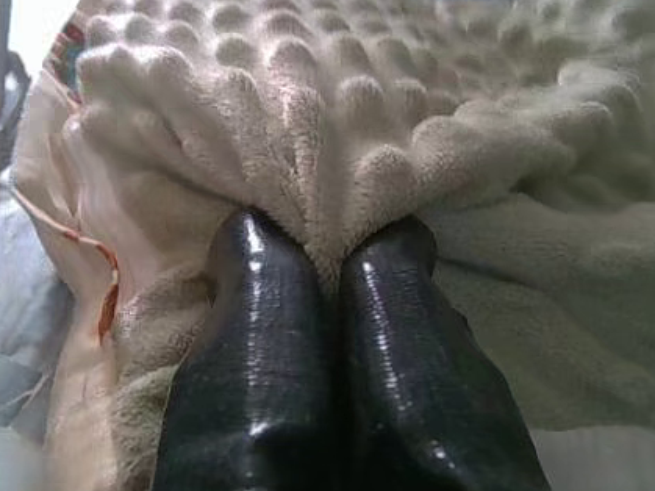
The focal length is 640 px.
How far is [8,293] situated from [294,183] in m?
1.122

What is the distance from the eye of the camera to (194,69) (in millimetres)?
116

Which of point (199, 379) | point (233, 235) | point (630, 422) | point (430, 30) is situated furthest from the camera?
point (430, 30)

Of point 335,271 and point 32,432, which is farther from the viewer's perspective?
point 32,432

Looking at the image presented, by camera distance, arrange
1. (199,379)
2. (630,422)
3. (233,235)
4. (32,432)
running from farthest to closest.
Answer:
(32,432)
(630,422)
(233,235)
(199,379)

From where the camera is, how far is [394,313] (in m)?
0.070

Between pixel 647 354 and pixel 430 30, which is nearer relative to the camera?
pixel 647 354

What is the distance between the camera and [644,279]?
4.27 inches

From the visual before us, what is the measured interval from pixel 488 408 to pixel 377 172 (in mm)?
38

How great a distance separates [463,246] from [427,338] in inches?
1.64

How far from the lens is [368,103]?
0.106m

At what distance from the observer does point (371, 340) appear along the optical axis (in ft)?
0.224

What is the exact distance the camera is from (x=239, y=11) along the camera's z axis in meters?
0.153

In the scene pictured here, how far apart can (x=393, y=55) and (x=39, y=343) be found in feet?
3.305

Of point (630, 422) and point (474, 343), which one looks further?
point (630, 422)

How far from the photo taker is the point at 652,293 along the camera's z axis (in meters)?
0.109

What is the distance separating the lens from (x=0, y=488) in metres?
0.844

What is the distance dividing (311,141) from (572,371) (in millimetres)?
58

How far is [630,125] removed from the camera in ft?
0.429

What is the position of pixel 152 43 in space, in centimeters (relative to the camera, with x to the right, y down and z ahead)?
(-4.0, -4.6, 14.1)

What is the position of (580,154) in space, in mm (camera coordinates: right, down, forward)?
(46, -17, 121)

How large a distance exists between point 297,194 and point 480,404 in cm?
3.8

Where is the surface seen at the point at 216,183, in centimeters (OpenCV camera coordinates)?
(-1.8, -1.0, 10.1)
